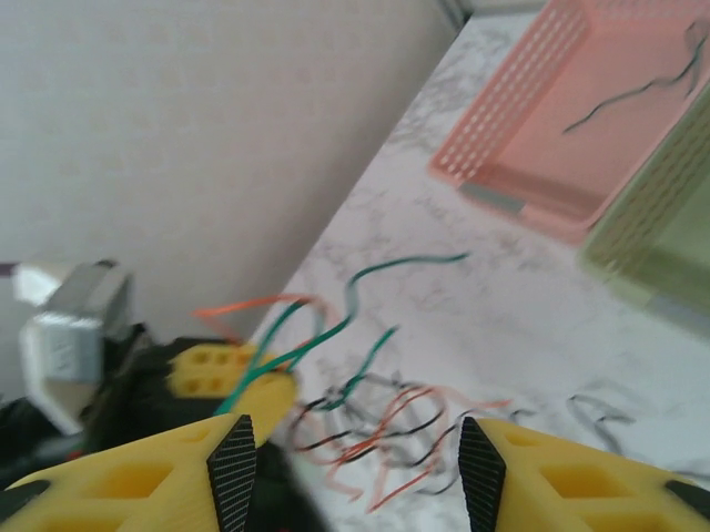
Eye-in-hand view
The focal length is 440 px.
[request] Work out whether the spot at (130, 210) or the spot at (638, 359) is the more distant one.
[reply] The spot at (130, 210)
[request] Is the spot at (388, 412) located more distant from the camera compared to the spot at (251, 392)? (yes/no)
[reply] Yes
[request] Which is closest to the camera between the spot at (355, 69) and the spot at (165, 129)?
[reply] The spot at (165, 129)
